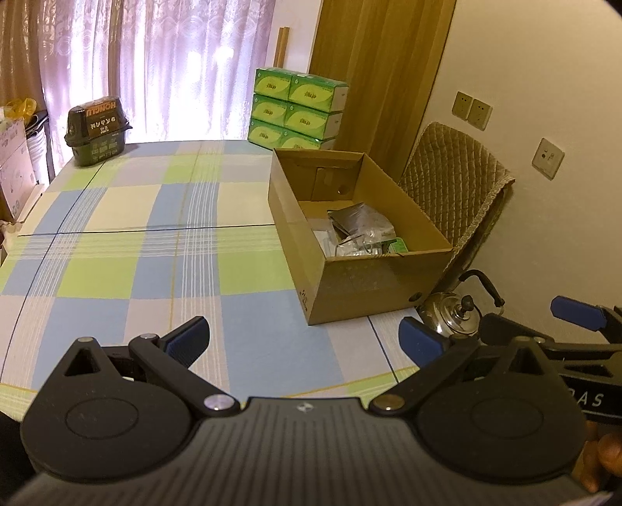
The depth at the spot at x=380, y=78 is 0.873 metres.
The spot at x=301, y=249 appears at a camera distance of 0.414 metres.
The camera sees the spot at x=512, y=201 at a depth of 0.697 metres.
The photo places the spot at x=323, y=218 at a depth of 0.572 metres.
